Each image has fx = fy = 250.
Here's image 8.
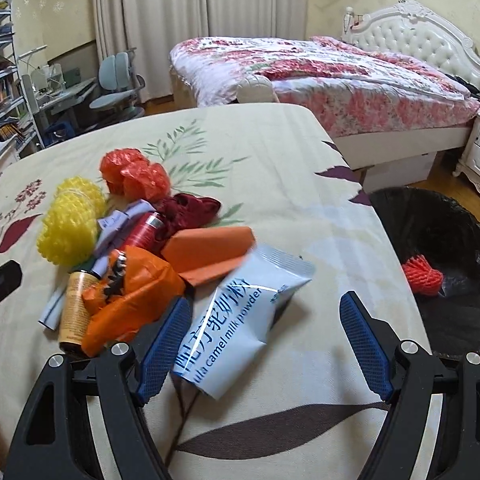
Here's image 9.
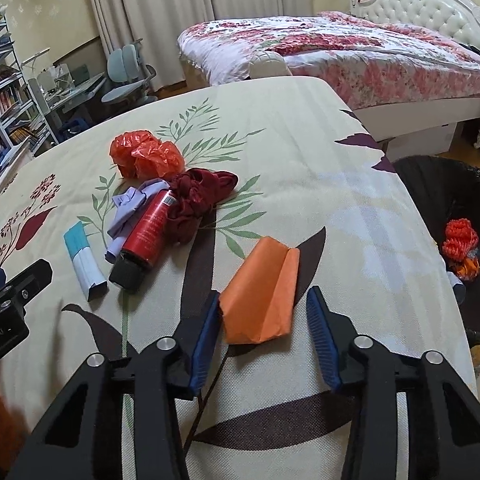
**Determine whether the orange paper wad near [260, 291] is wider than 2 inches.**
No.

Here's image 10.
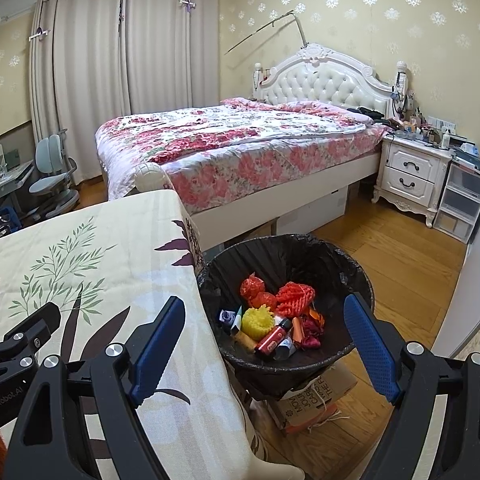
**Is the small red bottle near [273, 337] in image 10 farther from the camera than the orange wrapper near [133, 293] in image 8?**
Yes.

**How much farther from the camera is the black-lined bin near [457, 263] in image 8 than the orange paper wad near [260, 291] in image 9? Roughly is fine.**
8 inches.

